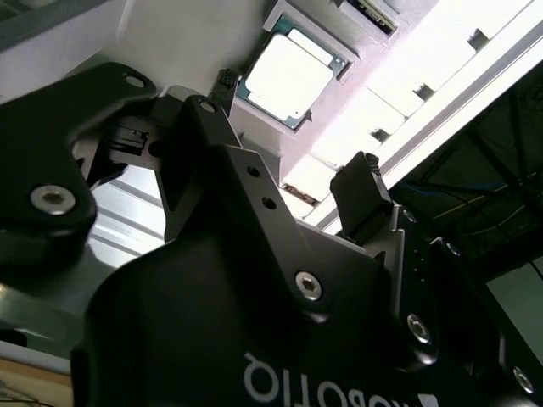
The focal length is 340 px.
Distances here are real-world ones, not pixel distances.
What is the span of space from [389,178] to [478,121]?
973 mm

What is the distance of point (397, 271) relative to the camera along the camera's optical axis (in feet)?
0.301

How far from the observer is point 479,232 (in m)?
1.373

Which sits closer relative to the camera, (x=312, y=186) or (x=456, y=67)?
(x=456, y=67)

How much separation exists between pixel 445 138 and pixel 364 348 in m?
0.213

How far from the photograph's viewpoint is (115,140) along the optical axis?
10.2 cm

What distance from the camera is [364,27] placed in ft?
0.564

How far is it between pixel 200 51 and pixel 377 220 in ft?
0.489

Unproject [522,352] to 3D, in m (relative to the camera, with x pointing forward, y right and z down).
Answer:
(0.097, 0.074, 0.044)

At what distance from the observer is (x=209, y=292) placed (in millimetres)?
67

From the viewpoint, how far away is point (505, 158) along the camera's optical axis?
1125mm

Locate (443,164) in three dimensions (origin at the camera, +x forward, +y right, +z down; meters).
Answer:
(1.137, 0.590, -0.130)

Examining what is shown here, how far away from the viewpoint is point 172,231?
108 millimetres

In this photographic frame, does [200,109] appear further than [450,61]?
No

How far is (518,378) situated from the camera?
0.283ft

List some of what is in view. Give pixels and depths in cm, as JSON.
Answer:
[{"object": "cpu", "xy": [289, 71], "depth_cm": 19.7}]

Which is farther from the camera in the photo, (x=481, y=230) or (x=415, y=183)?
(x=481, y=230)

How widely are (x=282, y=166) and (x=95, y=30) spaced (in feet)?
0.482
